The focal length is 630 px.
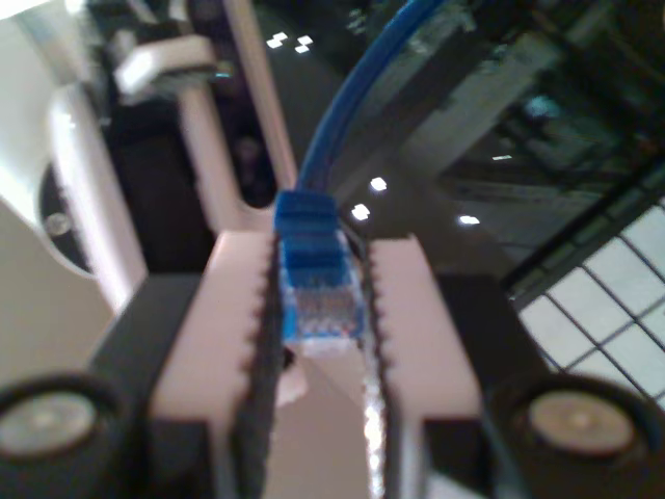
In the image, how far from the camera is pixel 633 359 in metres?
2.303

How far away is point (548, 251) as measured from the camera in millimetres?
2513

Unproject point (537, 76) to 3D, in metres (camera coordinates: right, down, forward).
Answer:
(0.832, -0.709, 2.554)

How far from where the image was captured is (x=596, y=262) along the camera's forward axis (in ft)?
7.566

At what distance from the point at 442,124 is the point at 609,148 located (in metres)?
0.677

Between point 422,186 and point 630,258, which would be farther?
point 422,186

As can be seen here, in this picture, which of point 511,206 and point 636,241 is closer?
point 636,241

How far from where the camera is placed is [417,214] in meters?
2.895

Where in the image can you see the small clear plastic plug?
[320, 313]

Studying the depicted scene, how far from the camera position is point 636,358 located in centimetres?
229.7

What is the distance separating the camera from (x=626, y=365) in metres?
2.320

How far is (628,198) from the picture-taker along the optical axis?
2.372 metres

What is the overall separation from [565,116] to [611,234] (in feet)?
1.995

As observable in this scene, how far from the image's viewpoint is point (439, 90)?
228.3cm

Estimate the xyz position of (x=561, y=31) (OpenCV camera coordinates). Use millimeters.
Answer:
(887, -848, 2445)

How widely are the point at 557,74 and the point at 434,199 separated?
715 mm

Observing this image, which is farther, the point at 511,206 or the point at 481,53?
the point at 511,206

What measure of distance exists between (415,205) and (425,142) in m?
0.288
